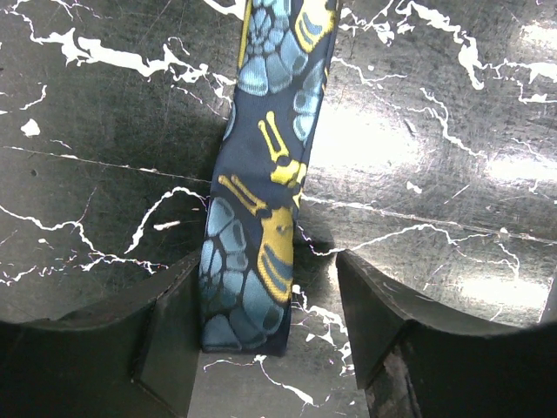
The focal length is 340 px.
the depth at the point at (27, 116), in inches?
Around 5.3 in.
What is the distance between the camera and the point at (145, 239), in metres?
Around 0.148 m.
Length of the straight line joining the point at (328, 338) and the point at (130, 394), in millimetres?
Around 114 mm.
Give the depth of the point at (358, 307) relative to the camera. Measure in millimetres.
Around 115 mm.
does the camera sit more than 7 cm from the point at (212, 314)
Yes.
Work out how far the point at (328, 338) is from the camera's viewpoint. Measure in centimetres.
Around 16.8 cm.
